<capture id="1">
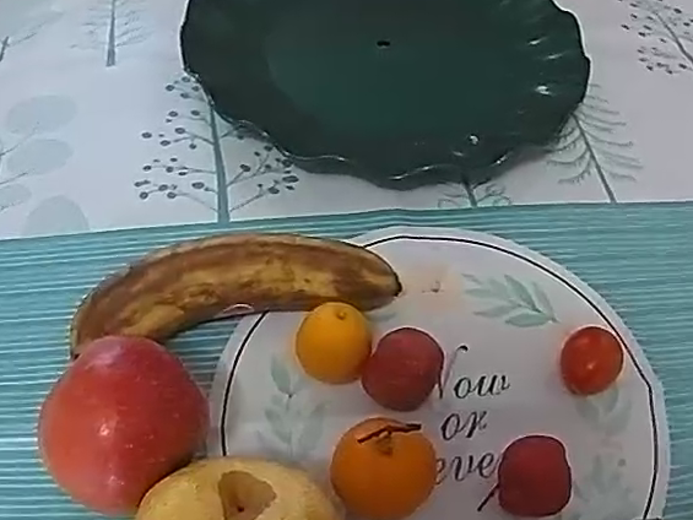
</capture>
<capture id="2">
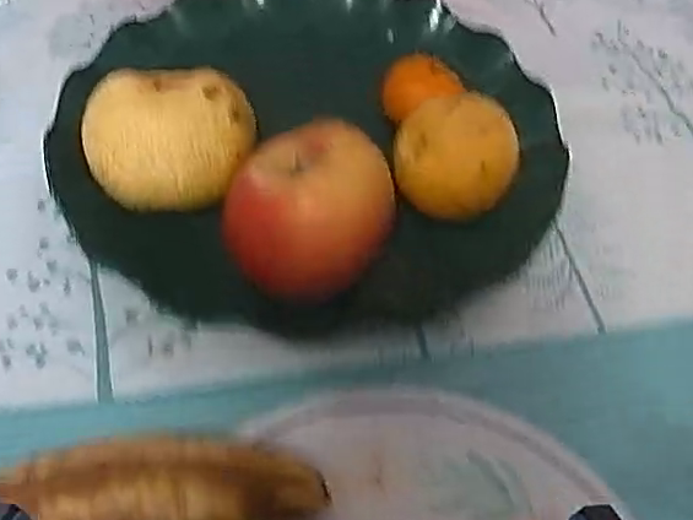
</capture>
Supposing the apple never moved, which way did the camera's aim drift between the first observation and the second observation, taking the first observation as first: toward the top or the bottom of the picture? The bottom
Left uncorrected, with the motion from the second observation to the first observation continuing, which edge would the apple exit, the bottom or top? Bottom
